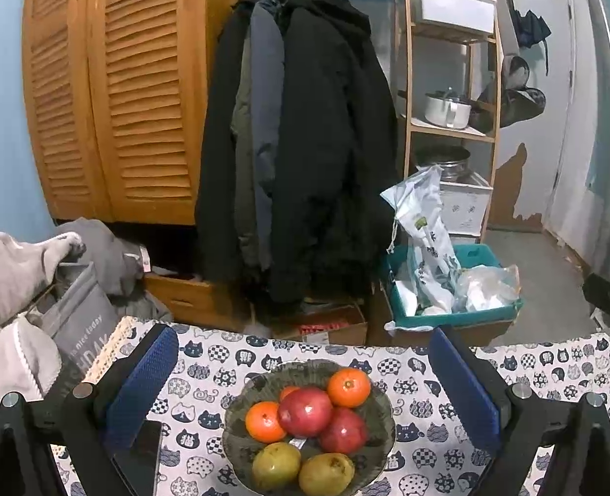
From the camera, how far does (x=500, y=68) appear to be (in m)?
0.63

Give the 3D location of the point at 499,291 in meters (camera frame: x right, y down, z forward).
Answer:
(0.497, 0.115, 0.651)

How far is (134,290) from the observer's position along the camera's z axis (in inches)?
34.60

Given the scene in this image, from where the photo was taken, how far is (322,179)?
0.60 meters

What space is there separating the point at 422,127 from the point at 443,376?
2.682 ft

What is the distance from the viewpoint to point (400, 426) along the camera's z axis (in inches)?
14.98

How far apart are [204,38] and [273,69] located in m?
0.19

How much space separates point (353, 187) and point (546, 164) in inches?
64.48

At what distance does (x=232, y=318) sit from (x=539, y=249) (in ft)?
5.88

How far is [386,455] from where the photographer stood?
1.047 ft

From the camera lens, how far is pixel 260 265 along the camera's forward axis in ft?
2.38

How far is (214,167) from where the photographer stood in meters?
0.64

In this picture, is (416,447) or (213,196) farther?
(213,196)

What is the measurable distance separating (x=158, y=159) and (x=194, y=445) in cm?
67.4

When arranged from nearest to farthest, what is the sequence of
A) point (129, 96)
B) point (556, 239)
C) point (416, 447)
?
point (416, 447)
point (129, 96)
point (556, 239)

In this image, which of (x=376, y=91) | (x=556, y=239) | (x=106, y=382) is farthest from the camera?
(x=556, y=239)

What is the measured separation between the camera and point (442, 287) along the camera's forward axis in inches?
27.44

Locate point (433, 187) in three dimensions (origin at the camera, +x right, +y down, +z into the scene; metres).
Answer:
(0.326, -0.152, 0.707)

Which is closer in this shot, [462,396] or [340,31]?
[462,396]

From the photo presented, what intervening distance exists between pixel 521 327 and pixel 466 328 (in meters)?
0.64

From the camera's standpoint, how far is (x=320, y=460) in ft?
1.00

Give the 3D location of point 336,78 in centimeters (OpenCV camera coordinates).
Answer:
(6.8, -35.7, 56.7)

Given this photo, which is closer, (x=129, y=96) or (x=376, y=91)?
(x=129, y=96)
